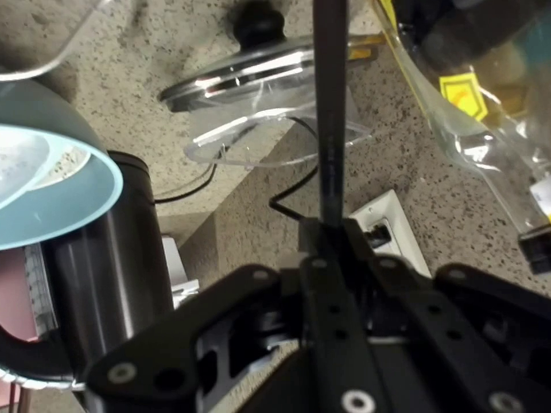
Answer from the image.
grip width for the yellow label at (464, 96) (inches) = 0.6
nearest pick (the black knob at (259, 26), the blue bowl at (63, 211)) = black knob
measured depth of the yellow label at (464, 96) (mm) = 193
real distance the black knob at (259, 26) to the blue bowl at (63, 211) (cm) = 25.0
